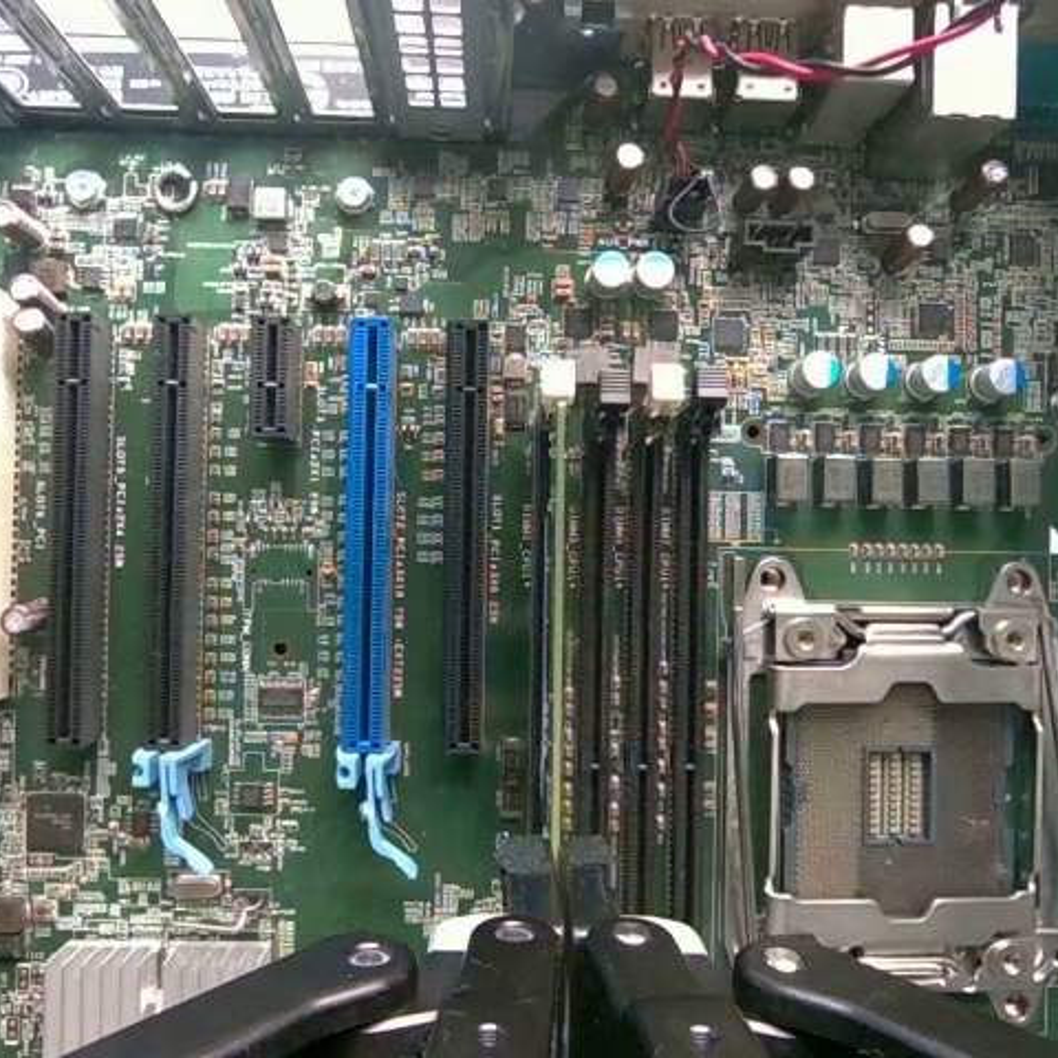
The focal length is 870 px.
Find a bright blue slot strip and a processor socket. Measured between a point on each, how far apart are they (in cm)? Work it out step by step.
Bright blue slot strip: at (369, 552), depth ≈ 18.3 cm
Processor socket: at (900, 772), depth ≈ 19.1 cm
Offset in the image plane ≈ 12.6 cm
Depth offset = 19.1 - 18.3 = 0.8 cm
Total distance = sqrt(offset in the image plane^2 + depth offset^2) = sqrt(12.6^2 + 0.8^2) = 12.6 cm
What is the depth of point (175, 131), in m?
0.189
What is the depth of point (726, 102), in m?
0.182
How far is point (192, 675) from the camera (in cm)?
18.5
